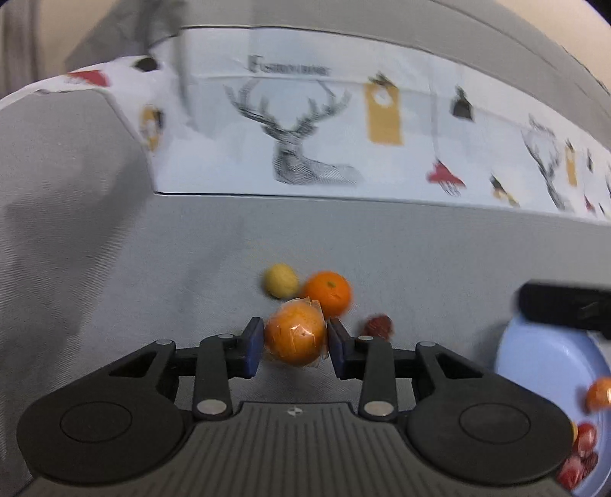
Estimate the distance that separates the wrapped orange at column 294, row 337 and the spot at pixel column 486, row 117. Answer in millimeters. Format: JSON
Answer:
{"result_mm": 564}
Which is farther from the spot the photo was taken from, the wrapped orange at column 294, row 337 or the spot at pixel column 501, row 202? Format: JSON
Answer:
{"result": "spot at pixel column 501, row 202"}
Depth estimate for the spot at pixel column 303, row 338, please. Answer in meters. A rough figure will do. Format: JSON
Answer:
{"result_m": 0.14}
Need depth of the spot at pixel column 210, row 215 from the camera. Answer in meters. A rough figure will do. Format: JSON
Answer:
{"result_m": 0.29}
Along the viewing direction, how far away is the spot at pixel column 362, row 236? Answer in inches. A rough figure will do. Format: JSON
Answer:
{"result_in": 12}
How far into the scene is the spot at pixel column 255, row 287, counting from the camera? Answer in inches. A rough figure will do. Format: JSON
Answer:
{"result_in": 9}
